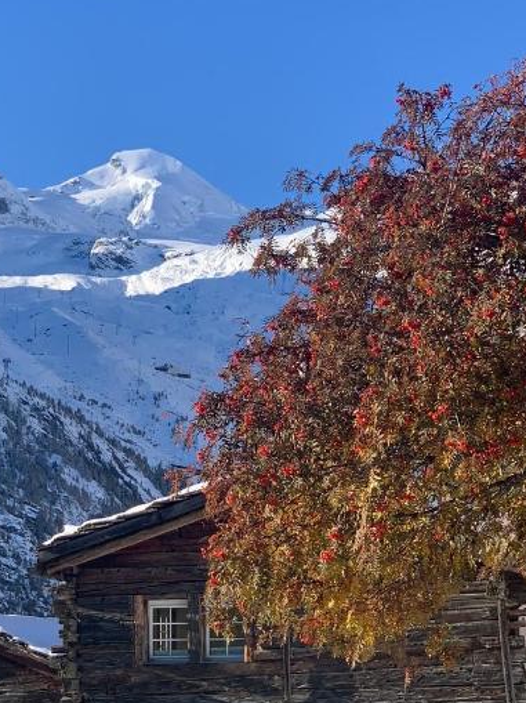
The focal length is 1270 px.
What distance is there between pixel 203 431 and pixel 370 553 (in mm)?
2416

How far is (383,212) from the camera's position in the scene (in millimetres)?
11469

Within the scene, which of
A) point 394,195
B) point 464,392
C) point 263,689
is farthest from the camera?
point 263,689

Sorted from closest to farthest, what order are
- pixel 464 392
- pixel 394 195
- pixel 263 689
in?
pixel 464 392, pixel 394 195, pixel 263 689

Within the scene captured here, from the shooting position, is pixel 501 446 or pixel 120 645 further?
pixel 120 645

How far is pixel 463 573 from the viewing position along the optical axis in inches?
522

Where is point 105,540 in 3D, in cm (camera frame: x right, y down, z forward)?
(-271, 327, 2163)

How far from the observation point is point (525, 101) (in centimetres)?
1103

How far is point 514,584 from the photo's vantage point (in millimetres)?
20786

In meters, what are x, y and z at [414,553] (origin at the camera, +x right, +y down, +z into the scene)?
(1.35, 1.79, 11.26)

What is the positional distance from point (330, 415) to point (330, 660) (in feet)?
37.1

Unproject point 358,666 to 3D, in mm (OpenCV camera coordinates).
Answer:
(1597, 5260, 21033)

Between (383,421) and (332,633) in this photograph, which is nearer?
(383,421)

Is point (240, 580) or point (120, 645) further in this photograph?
point (120, 645)

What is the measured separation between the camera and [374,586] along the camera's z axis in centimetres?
1185

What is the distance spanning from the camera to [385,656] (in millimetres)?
21164

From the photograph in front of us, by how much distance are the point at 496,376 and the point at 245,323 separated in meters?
3.25

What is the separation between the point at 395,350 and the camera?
10.7 m

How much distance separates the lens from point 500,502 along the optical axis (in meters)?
11.6

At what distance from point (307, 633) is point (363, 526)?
3.26 meters

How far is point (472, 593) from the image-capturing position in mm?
21129

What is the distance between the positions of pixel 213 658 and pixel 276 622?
8958 millimetres

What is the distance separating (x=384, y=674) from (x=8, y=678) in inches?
342
